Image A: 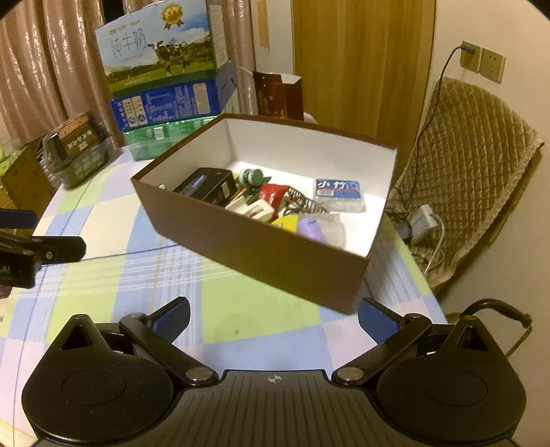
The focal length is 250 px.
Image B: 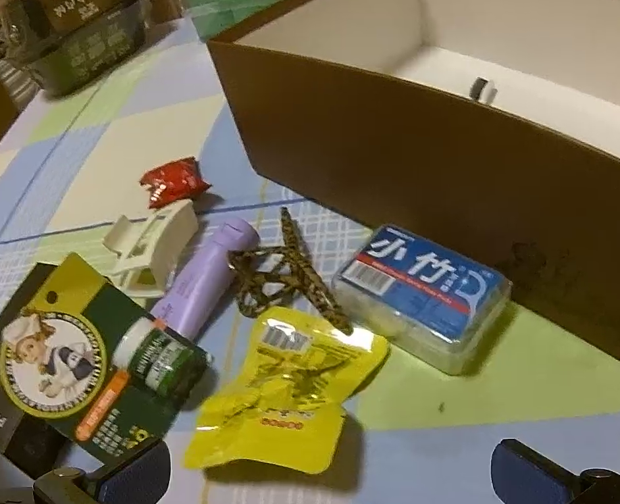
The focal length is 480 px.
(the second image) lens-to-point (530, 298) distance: 10 in
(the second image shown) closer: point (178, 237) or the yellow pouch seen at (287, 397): the yellow pouch seen at (287, 397)
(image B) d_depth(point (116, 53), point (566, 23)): 11 in
